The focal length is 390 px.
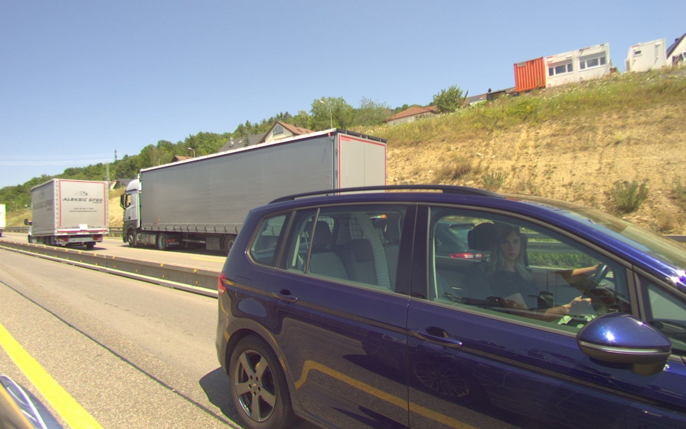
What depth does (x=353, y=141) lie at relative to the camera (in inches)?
424

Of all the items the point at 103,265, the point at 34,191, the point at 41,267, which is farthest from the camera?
the point at 34,191

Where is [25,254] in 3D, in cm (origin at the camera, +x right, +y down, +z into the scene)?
(-1450, 179, 1771)

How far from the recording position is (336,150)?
11103mm

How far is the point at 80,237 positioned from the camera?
20.5 metres

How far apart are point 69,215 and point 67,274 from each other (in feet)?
27.1

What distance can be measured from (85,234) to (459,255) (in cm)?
2229

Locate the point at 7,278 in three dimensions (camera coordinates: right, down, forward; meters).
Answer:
(-8.93, 1.66, 10.32)

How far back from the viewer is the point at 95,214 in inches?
733

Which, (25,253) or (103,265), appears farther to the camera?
(25,253)

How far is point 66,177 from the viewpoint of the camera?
1780 centimetres

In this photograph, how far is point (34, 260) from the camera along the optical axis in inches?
621

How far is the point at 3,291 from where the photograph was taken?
842 centimetres

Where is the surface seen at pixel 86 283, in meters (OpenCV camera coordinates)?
(-6.16, 1.61, 9.33)

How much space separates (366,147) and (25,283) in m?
9.29

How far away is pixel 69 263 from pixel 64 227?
219 inches

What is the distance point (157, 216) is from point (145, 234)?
7.39ft

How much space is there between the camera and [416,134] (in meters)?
27.4

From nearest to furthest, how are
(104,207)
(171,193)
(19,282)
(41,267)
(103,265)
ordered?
(19,282) → (103,265) → (41,267) → (171,193) → (104,207)

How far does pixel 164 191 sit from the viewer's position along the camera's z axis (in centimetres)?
1808

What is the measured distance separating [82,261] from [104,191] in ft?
25.2

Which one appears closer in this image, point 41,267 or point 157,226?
point 41,267

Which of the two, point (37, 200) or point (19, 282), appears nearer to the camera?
point (19, 282)
